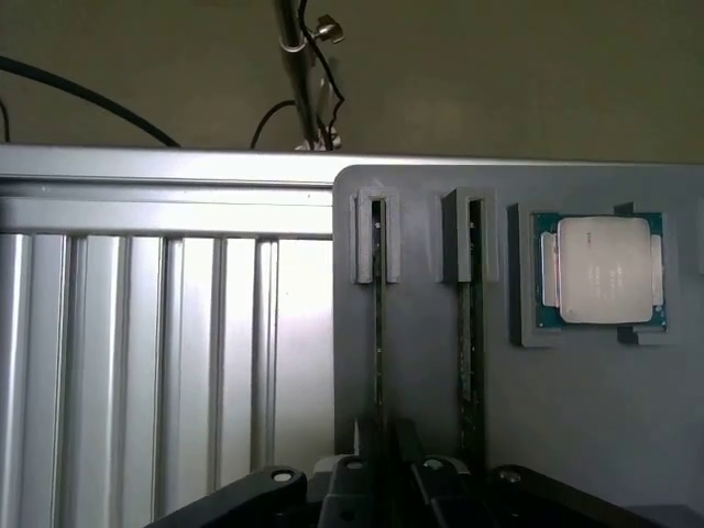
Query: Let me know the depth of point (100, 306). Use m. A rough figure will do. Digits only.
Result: 0.18
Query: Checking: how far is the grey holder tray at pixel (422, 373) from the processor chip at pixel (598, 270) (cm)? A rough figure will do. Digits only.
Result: 8
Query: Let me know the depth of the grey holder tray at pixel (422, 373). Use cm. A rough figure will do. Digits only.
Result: 18
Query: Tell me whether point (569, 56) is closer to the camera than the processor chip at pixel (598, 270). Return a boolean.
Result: false
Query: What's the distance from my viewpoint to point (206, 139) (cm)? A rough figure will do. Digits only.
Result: 104
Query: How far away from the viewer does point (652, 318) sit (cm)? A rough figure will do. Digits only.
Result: 17
